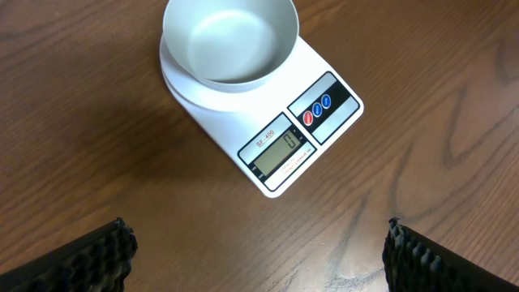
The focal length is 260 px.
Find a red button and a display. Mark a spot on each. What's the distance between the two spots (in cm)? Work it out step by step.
Red button: at (306, 117), depth ~ 28.5 cm
Display: at (287, 143), depth ~ 27.8 cm
Difference in the image plane ~ 3.5 cm
Depth difference = 28.5 - 27.8 = 0.7 cm
Total distance = sqrt(difference in the image plane**2 + depth difference**2) = sqrt(3.5**2 + 0.7**2) = 3.6 cm
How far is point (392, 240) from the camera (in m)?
0.091
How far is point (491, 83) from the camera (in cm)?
33.1
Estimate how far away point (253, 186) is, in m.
0.284
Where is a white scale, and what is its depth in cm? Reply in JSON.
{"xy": [274, 125], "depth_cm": 27.8}
